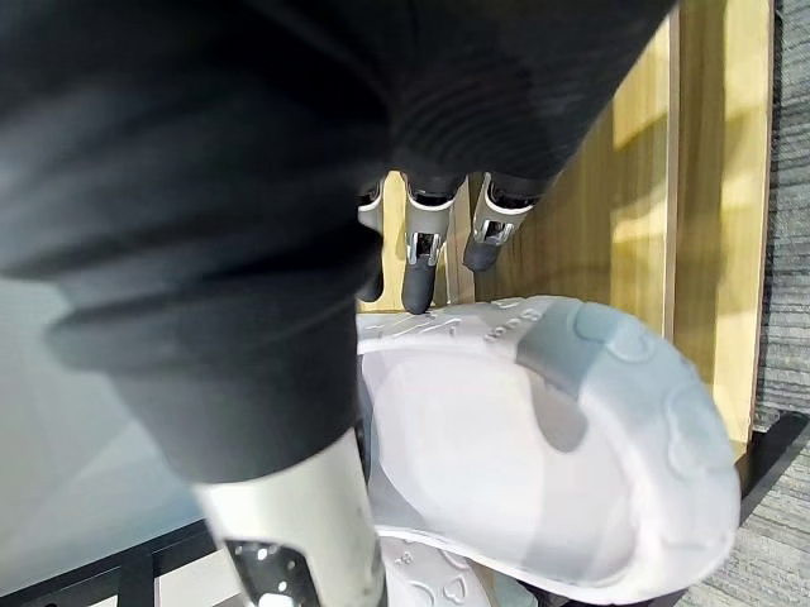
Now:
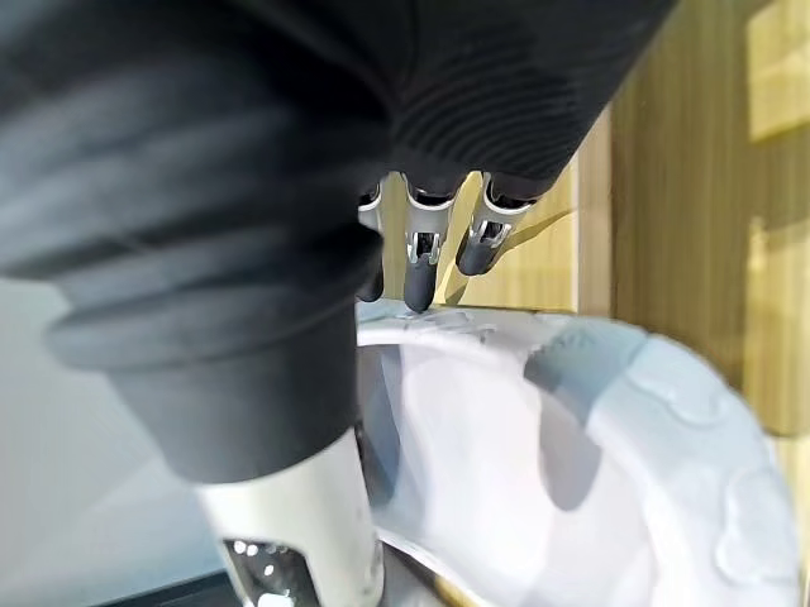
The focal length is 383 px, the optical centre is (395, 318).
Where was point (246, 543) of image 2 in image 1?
on the gripper
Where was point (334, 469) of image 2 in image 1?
on the gripper
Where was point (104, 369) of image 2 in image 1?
on the gripper
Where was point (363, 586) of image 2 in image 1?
on the gripper
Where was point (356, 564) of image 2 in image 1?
on the gripper
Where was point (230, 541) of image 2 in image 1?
on the gripper
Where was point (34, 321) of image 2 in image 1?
out of view
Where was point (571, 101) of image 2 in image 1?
on the gripper
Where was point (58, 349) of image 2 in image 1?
on the gripper
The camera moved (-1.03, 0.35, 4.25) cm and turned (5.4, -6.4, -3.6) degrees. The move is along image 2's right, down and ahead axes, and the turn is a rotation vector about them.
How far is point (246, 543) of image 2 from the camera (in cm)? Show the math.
Match in image 1: it moves with the camera, so can't triangulate
Depth by eye ≈ 6.4 cm
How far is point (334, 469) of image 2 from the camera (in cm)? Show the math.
Match in image 1: it moves with the camera, so can't triangulate
Depth by eye ≈ 6.6 cm
